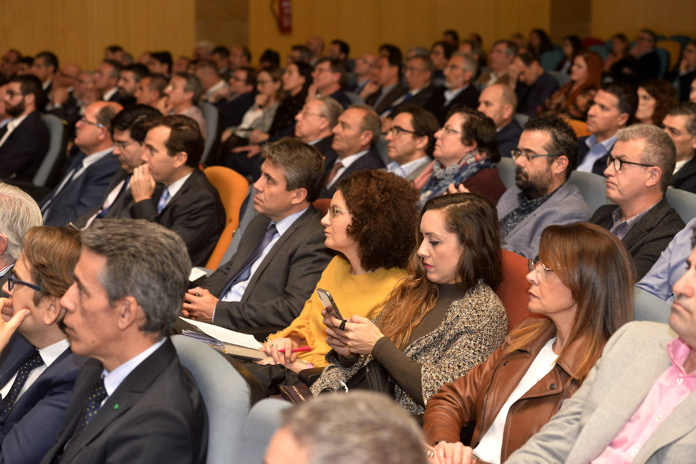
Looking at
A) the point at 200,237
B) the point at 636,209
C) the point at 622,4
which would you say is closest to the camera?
the point at 636,209

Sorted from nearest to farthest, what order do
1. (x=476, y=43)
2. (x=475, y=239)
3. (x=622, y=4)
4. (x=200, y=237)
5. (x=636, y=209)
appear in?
1. (x=475, y=239)
2. (x=636, y=209)
3. (x=200, y=237)
4. (x=476, y=43)
5. (x=622, y=4)

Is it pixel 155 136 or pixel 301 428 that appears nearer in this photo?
pixel 301 428

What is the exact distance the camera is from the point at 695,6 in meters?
11.5

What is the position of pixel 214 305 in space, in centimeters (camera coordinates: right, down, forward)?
(-57, 31, 306)

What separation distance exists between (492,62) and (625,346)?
8.07 meters

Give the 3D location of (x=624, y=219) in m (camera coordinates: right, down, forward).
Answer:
(1.15, -0.05, 3.00)

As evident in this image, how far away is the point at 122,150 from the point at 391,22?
958cm

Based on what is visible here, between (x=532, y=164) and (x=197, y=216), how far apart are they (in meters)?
1.70

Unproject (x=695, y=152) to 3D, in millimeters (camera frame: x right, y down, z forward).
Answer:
(1927, -440, 3990)

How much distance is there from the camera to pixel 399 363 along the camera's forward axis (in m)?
2.10

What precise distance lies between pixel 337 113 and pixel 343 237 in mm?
2798

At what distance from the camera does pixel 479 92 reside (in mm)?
7422

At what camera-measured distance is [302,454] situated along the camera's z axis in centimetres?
92

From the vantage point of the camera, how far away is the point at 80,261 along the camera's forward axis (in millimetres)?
1565

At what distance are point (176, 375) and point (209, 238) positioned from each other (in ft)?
7.65

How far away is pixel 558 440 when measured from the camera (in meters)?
1.65

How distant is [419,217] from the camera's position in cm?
244

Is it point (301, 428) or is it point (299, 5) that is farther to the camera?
point (299, 5)

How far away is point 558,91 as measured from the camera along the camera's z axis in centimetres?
718

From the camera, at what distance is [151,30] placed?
11.8 metres

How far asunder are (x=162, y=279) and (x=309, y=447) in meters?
0.73

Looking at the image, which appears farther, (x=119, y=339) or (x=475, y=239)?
(x=475, y=239)
